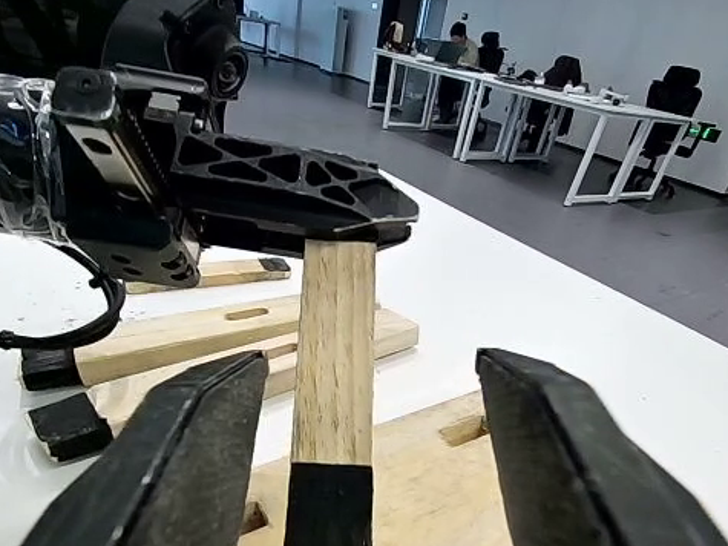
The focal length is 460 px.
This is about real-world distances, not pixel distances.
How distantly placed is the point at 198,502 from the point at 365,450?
64mm

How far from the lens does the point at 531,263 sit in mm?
541

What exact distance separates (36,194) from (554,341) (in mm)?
367

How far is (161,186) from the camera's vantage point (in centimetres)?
14.7

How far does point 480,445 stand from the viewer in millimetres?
236

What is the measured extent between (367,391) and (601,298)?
16.85 inches

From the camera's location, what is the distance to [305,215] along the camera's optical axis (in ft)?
0.486

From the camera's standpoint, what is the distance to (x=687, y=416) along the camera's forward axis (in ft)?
1.056

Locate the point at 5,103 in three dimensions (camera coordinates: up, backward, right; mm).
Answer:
(52, -156, -112)

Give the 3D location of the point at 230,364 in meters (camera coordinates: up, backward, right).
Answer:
(-0.018, -0.089, -0.026)

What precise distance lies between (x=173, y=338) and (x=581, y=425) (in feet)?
0.879

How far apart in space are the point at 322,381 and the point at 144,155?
0.082 m

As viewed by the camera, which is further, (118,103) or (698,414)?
(698,414)

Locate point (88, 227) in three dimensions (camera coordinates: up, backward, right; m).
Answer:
(0.014, -0.157, -0.089)

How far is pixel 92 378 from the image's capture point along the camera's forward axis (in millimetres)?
257

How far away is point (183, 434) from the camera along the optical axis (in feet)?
0.211

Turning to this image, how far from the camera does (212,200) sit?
15.1cm

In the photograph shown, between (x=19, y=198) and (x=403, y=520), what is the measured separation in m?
0.187

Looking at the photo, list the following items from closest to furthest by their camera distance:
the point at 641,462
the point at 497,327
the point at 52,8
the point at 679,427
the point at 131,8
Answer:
1. the point at 641,462
2. the point at 131,8
3. the point at 679,427
4. the point at 497,327
5. the point at 52,8

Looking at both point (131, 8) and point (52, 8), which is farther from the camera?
point (52, 8)

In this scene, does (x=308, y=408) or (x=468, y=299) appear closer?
(x=308, y=408)

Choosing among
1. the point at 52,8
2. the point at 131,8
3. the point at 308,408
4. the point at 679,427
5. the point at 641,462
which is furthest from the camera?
the point at 52,8

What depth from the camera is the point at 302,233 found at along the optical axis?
15.2cm
